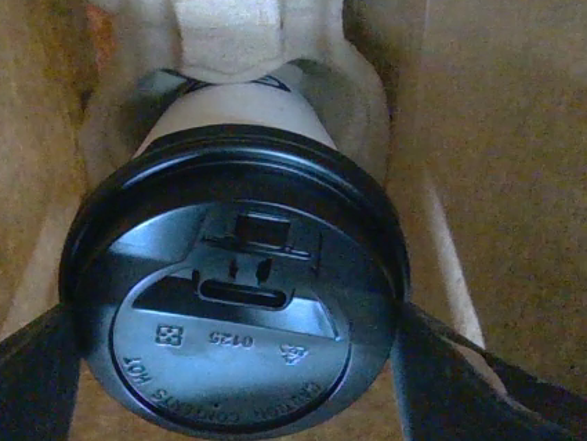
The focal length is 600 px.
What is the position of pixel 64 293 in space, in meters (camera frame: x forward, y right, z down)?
(0.129, -0.051, 0.016)

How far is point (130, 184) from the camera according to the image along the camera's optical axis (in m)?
0.125

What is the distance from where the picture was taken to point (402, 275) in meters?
0.135

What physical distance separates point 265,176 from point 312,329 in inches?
1.35

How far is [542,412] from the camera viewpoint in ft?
0.269

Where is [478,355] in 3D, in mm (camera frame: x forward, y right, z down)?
(106, 32, 24)

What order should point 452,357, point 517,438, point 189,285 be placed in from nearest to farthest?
point 517,438, point 452,357, point 189,285

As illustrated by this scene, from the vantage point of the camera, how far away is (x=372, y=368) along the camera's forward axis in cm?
13.4

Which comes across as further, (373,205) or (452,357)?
(373,205)

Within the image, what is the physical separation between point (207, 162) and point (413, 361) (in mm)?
59

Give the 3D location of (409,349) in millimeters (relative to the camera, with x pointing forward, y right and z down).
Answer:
(127, 24, 27)

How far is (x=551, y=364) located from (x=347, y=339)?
0.154 ft

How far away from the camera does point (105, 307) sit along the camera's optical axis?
0.412 ft

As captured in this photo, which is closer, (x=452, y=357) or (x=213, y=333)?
(x=452, y=357)

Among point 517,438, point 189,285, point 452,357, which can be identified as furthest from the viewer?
point 189,285

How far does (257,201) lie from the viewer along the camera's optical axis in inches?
4.72

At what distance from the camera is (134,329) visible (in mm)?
127

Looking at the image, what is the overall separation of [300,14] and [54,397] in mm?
120

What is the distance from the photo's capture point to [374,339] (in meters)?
0.132

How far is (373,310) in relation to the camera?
0.427ft

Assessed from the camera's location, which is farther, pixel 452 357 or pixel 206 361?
pixel 206 361

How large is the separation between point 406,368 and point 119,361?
6.3cm

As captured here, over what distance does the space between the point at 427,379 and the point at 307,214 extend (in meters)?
0.039
